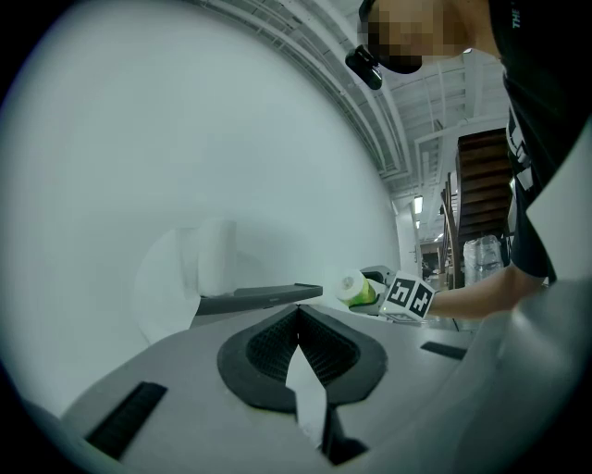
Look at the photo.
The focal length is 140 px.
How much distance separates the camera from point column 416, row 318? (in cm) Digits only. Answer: 18.3
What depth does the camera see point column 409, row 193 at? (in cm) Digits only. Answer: 276.5
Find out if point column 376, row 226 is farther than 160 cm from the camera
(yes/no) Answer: No.
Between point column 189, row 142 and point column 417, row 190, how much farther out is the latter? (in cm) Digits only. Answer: 235.0
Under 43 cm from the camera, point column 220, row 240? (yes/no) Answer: Yes.
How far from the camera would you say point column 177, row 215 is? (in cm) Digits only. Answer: 20.0
